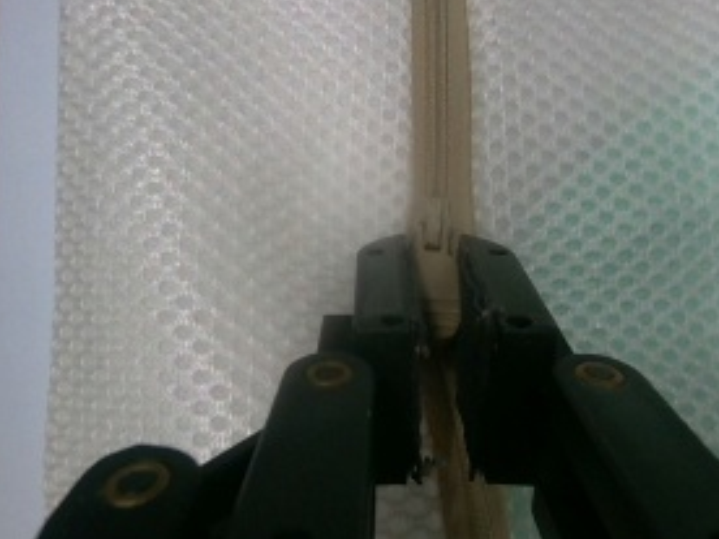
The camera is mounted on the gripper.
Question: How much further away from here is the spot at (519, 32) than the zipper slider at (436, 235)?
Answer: Approximately 2.1 centimetres

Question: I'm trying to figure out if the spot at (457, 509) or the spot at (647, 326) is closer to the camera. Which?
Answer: The spot at (457, 509)

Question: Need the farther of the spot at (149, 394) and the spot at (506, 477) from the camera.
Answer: The spot at (149, 394)

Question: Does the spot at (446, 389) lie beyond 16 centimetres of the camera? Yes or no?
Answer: No

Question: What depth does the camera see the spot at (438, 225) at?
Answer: Approximately 9.9 centimetres

